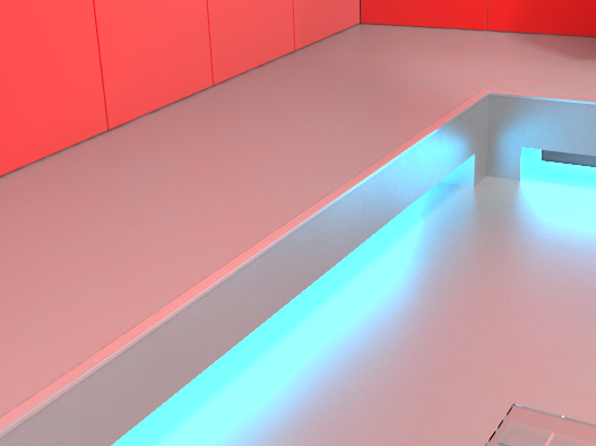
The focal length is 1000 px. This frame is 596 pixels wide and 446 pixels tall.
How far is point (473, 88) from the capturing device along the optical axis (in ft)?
9.52

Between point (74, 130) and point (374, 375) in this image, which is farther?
point (74, 130)

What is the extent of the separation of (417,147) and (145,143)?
69 cm

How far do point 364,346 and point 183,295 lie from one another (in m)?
0.48

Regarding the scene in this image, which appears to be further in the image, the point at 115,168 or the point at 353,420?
the point at 115,168

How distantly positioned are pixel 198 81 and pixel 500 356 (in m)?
1.40

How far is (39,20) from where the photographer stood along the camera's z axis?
239cm

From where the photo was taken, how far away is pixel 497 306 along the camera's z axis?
7.17 ft

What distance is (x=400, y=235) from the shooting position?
257cm

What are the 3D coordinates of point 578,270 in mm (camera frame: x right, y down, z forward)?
(642, 109, 2337)

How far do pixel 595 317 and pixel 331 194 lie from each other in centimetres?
60

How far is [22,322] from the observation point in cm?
166

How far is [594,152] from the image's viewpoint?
2.76m

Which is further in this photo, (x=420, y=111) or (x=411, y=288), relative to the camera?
(x=420, y=111)

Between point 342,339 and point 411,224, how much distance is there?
0.64 meters

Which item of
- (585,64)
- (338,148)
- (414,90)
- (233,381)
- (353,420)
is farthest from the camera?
(585,64)

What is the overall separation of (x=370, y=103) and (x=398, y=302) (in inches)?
30.6

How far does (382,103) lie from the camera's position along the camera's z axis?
9.19 ft

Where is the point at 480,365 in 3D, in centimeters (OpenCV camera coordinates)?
(35, 28, 196)

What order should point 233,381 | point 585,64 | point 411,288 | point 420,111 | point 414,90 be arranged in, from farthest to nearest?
point 585,64
point 414,90
point 420,111
point 411,288
point 233,381

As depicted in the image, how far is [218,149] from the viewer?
248 cm

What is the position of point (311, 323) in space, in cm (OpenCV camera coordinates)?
(3, 21, 215)

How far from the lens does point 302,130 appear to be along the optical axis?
260 cm
